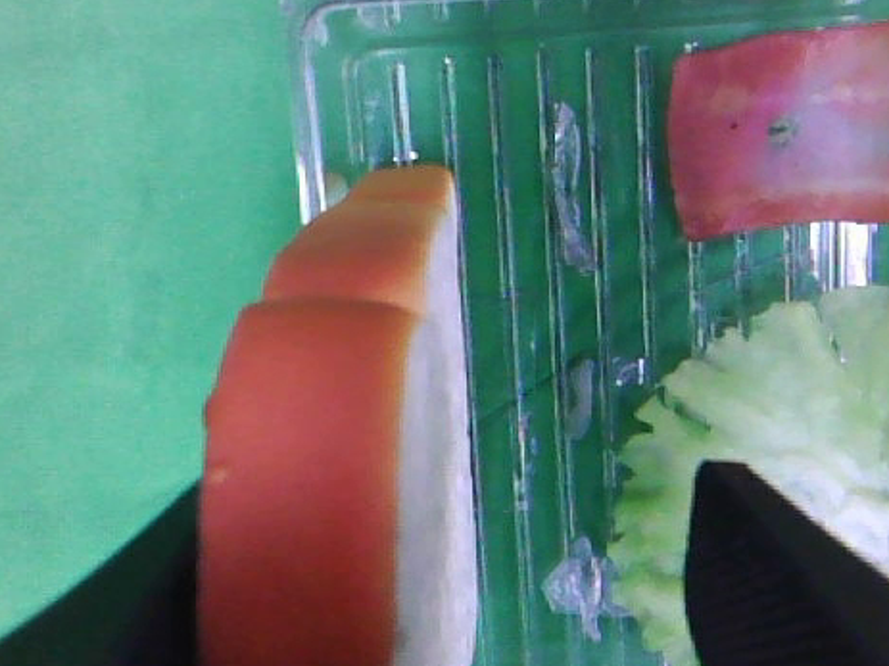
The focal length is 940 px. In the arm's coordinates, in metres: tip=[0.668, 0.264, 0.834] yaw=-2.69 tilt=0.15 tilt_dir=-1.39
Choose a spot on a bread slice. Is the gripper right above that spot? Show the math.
Bread slice: pixel (338, 517)
Where the gripper would land: (442, 327)
Gap right in the image ≈ -0.015 m
Gap up in the image ≈ 0.016 m, ignoring height (the point only appears below the landing spot because of the viewpoint)
Image right, in the arm's axes = (cos(yaw), sin(yaw)) = (cos(-2.69), sin(-2.69)) = (-0.900, -0.436)
Image up, in the arm's axes = (-sin(yaw), cos(yaw)) = (0.436, -0.900)
Move = gap right · image right + gap up · image up = -0.015 · (-0.900, -0.436) + 0.016 · (0.436, -0.900) = (0.020, -0.008) m
Goal = tip + move = (0.668, 0.264) + (0.020, -0.008) = (0.688, 0.256) m
Length of the move = √(0.020² + (-0.008)²) = 0.022 m
Lined up (within 0.02 m)? 0.022 ≥ 0.02, so no
